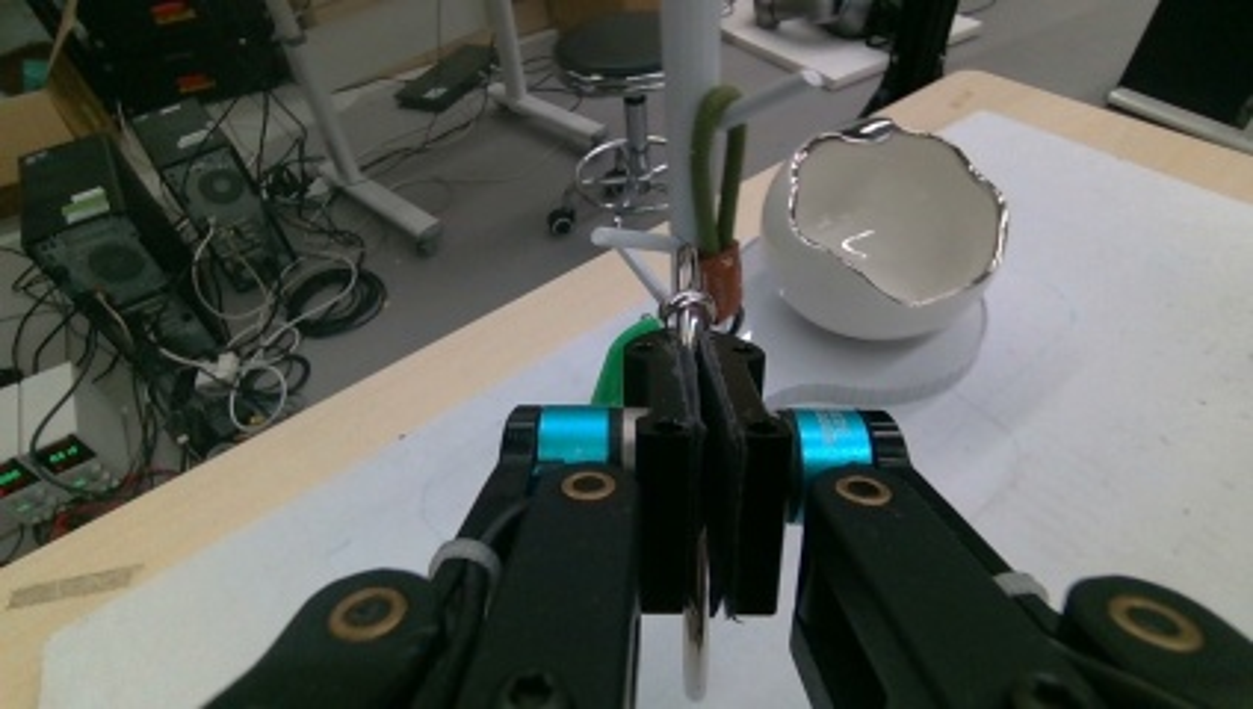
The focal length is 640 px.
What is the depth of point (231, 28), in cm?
215.9
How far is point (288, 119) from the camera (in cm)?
207.8
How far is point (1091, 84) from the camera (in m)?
1.95
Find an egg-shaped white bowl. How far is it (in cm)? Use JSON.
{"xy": [885, 214], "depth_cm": 41.2}
